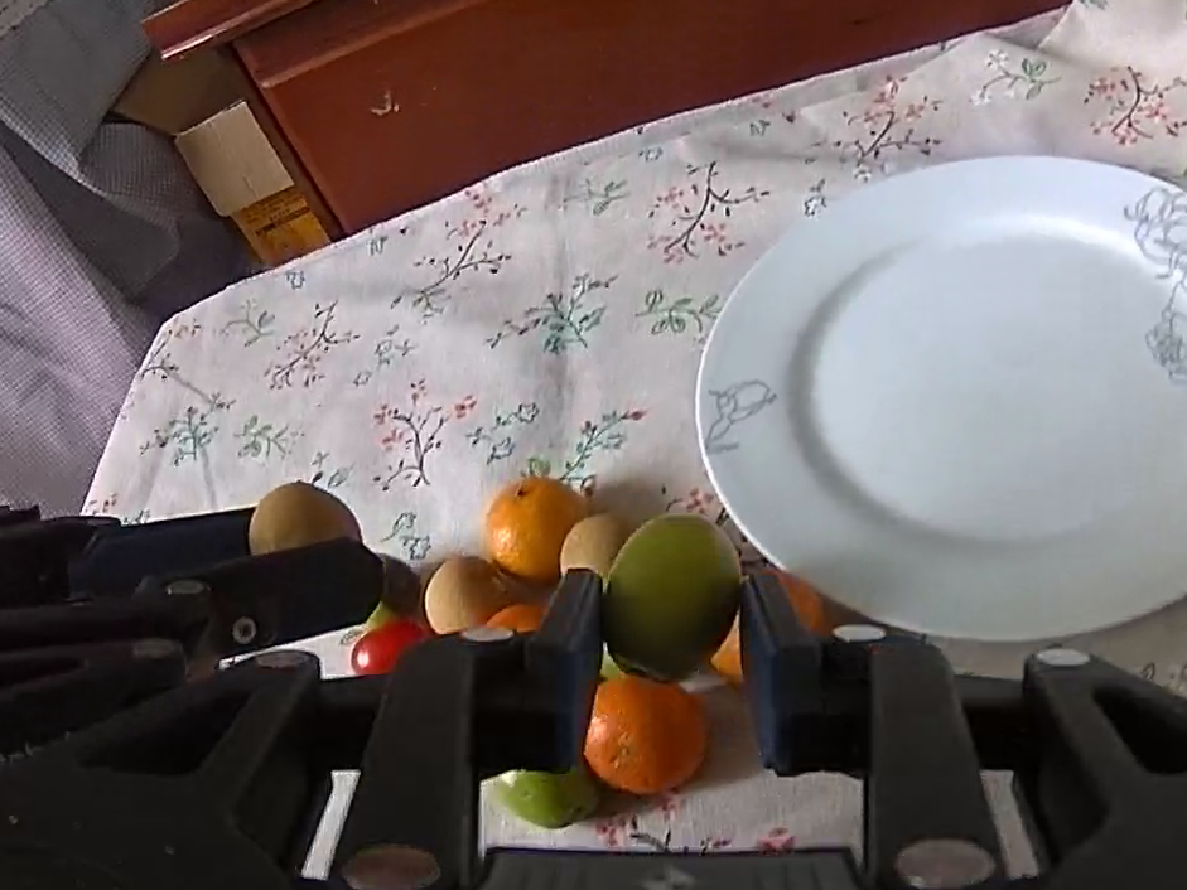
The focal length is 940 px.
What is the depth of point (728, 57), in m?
0.430
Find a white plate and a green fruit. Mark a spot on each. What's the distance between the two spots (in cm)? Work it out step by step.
White plate: pixel (1004, 397), depth ≈ 28.9 cm
Green fruit: pixel (675, 580), depth ≈ 13.8 cm
Difference across the image ≈ 11.0 cm
Depth difference = 28.9 − 13.8 = 15.1 cm
Distance = √(difference across the image² + depth difference²) = √(11.0² + 15.1²) = 18.7 cm
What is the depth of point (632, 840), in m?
0.229
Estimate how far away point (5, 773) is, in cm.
5.7
